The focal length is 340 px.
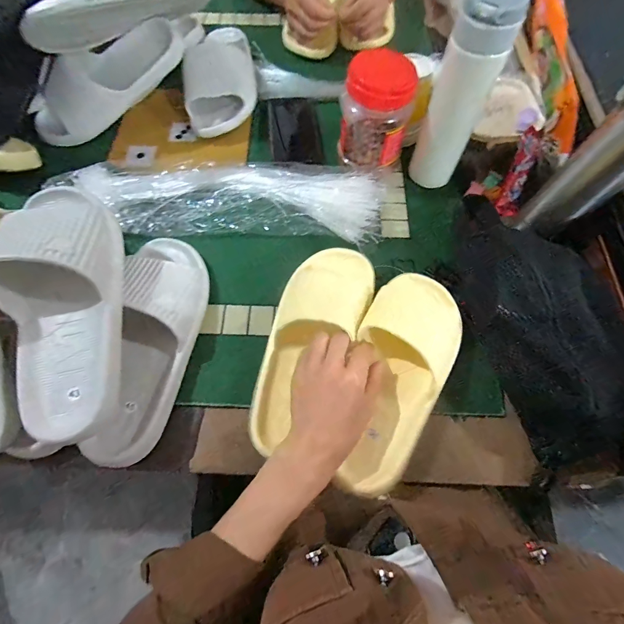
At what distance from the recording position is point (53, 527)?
3.156 feet

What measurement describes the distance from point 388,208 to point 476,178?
6.39 inches

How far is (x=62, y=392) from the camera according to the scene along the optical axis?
1.036ft

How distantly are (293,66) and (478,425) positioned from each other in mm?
698

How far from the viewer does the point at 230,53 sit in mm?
555

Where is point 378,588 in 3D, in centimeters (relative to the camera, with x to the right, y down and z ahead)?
(4.4, 18.2, 22.6)

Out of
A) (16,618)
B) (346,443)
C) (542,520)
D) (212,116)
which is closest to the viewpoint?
(346,443)

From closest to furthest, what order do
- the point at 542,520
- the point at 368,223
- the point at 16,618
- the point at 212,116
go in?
the point at 542,520 < the point at 368,223 < the point at 212,116 < the point at 16,618

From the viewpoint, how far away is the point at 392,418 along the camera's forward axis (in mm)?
352

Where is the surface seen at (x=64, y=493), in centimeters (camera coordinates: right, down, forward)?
(-72.0, 52.8, 100.1)

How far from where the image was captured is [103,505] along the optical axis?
100.4cm

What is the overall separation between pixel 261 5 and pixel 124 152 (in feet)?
1.835

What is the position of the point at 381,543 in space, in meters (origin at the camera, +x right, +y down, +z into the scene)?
(0.068, 0.224, 0.333)

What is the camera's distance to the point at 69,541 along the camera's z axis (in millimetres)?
955

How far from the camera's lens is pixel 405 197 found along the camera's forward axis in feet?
1.656

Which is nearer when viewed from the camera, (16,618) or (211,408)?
(211,408)

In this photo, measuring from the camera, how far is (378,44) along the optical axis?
654 millimetres

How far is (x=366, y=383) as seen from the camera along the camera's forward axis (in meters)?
0.322

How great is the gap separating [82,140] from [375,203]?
18.49 inches

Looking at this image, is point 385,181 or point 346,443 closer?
point 346,443

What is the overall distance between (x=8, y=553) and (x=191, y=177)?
117.9 centimetres

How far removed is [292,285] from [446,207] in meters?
0.272

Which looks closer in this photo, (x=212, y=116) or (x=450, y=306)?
(x=450, y=306)
